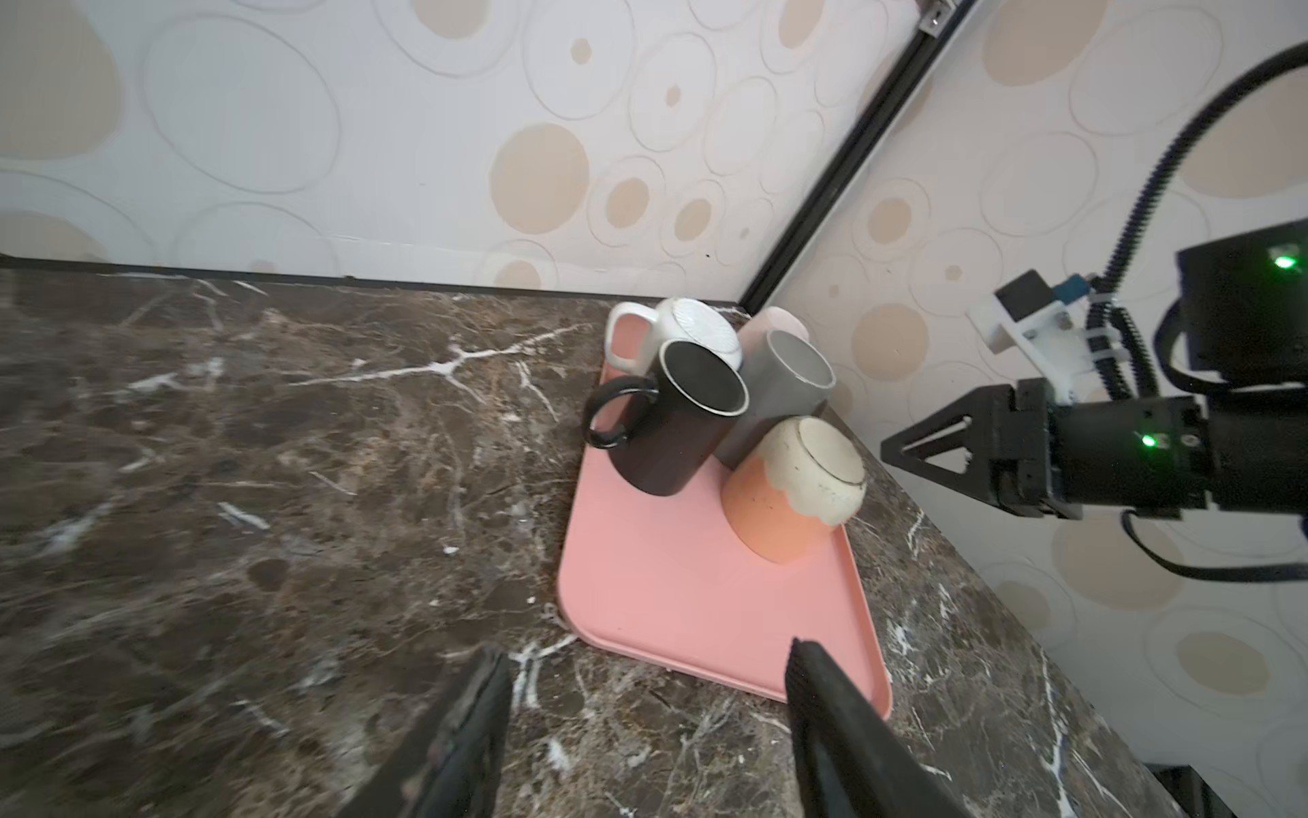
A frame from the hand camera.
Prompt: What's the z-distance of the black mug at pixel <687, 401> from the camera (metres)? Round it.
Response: 0.32

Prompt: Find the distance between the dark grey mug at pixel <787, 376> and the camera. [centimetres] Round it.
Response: 39

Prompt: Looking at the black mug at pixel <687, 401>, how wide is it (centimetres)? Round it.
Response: 12

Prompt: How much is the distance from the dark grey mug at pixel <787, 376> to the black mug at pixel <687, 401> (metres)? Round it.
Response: 0.11

